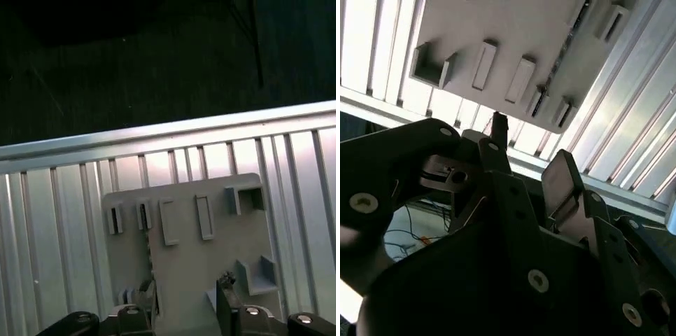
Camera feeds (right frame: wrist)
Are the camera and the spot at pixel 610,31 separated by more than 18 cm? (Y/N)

Y

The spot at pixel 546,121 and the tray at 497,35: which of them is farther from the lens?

That's the spot at pixel 546,121.

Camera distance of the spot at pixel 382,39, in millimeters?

That's 322 mm.

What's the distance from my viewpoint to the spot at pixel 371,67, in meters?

I'd estimate 0.34 m.

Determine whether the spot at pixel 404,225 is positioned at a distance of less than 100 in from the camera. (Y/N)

Y

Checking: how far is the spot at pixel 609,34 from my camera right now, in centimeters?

About 29 cm from the camera.

